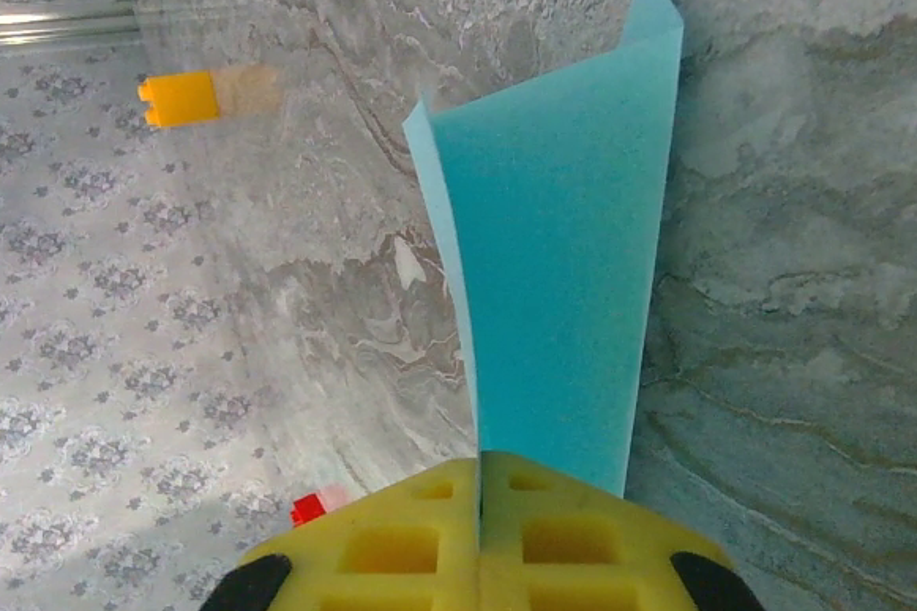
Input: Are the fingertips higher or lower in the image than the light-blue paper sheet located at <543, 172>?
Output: lower
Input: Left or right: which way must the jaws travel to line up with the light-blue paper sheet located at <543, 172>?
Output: right
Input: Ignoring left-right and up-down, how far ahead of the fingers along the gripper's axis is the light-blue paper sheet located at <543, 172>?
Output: 0.033m
